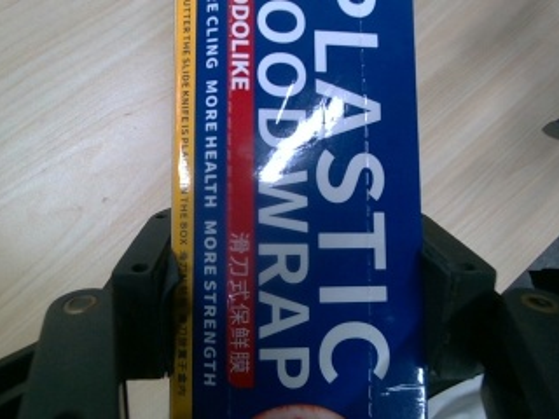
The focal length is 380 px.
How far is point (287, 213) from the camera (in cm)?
8.1
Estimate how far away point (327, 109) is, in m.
0.084
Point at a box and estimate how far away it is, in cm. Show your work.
Position in the image: (296, 236)
Endpoints: (173, 209), (420, 209)
Apparent size = 420 - 173 = 247 px
Actual size ~ 5.2 cm
Distance = focal length * actual size / apparent size = 380 * 5.2 / 247 = 8.0 cm
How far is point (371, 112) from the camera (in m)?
0.084
